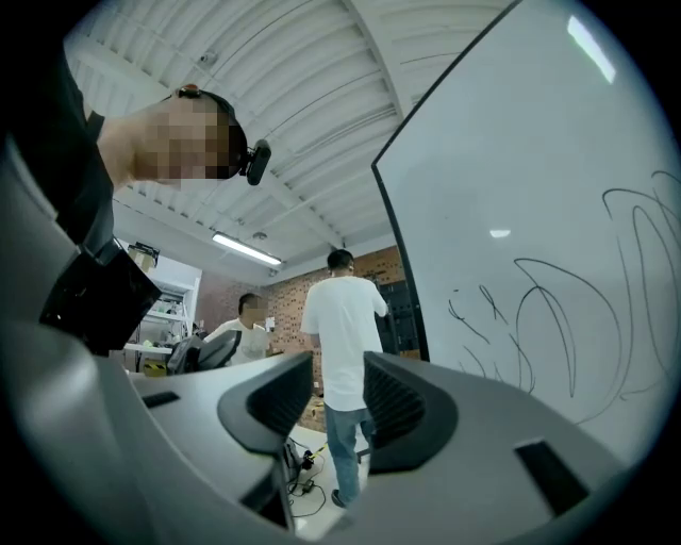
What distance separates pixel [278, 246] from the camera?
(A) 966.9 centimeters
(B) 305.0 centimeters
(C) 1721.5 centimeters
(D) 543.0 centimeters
B
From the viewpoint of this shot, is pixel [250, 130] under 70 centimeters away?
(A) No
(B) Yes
A
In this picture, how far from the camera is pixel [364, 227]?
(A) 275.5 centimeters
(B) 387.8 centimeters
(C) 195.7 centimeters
A
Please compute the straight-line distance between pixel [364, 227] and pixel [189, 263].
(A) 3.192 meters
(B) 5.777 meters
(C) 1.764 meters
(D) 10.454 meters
A
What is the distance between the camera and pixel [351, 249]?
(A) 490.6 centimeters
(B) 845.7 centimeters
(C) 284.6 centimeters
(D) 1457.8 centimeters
C
